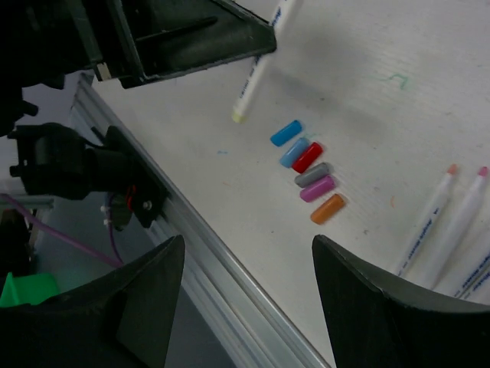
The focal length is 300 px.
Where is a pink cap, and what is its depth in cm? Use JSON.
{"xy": [325, 184], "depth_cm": 25.9}
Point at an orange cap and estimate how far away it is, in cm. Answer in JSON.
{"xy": [335, 203], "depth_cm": 25.5}
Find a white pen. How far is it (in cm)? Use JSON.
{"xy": [432, 210], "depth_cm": 20.7}
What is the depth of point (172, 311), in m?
0.122
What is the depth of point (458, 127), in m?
0.205
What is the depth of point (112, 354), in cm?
6.9
